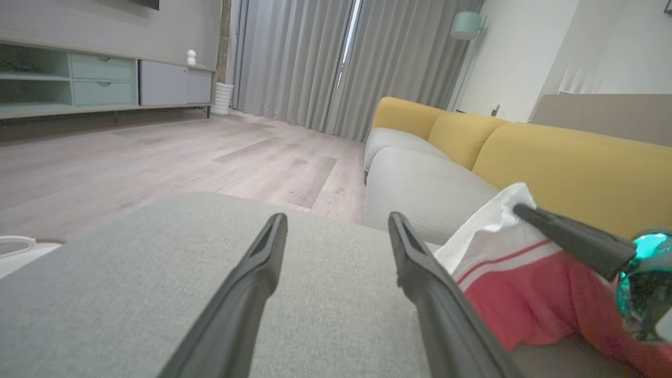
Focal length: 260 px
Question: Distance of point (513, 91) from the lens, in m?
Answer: 1.898

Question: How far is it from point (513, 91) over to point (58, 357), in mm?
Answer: 2496

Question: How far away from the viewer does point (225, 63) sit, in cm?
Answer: 286.8

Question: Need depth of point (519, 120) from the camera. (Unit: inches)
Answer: 68.3

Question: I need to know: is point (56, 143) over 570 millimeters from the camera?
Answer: Yes

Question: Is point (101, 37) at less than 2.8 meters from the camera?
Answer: Yes

